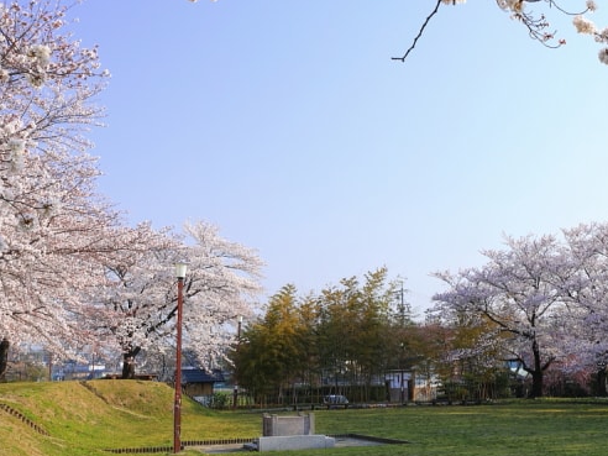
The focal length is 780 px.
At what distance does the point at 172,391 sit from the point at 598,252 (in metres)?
20.4

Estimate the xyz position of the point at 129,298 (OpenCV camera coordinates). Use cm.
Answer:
(-743, 299, 3544)

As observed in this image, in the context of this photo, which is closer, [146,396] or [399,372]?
[146,396]

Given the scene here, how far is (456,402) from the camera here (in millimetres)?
35517

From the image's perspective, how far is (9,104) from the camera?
12.8 meters

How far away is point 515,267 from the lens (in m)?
37.1

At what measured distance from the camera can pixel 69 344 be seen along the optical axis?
847 inches

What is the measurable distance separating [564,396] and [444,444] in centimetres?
2353

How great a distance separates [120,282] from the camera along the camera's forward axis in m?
35.4

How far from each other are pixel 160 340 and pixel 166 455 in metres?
21.0

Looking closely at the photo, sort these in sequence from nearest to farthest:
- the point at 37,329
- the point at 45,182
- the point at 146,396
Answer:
the point at 45,182
the point at 37,329
the point at 146,396

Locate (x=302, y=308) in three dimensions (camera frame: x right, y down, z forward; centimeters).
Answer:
(0, 396, 3939)

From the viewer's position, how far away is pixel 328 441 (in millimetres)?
17094

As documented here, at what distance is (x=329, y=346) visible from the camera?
37.7 metres

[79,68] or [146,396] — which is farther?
[146,396]

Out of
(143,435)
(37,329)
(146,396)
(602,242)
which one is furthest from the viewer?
(602,242)

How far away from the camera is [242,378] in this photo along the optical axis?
123 ft

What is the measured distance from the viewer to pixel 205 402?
3905 cm

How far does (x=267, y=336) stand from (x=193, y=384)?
1351 centimetres

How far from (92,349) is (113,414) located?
2.30 metres

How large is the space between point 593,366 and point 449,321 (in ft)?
27.9

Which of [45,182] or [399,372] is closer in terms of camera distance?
[45,182]

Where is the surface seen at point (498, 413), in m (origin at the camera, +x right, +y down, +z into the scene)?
(6.73, 6.40, 26.67)
